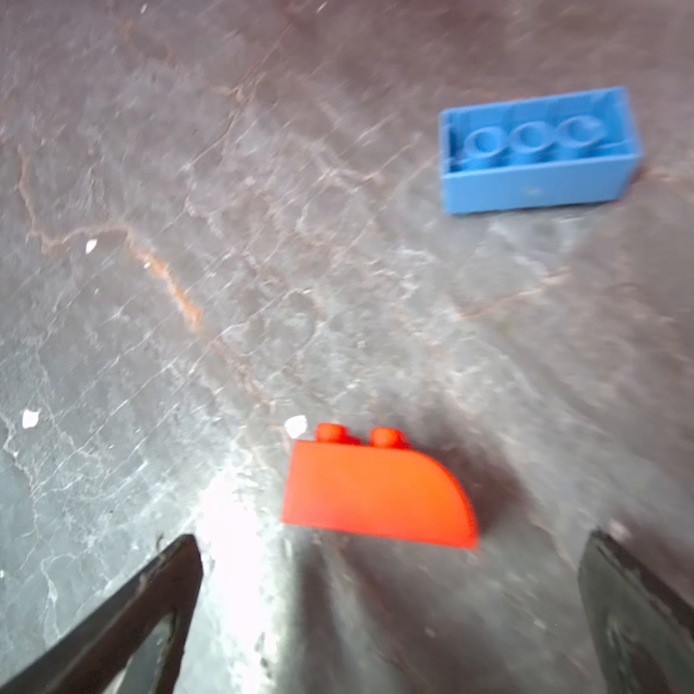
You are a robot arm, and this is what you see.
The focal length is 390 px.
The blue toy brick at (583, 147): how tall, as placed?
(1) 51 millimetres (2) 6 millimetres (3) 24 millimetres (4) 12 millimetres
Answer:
3
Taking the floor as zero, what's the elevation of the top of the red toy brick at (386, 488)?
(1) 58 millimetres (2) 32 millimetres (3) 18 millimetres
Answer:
2
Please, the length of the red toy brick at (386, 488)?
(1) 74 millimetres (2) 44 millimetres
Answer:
2
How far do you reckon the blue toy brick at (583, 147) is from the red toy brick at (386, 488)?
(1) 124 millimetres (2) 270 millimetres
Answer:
1
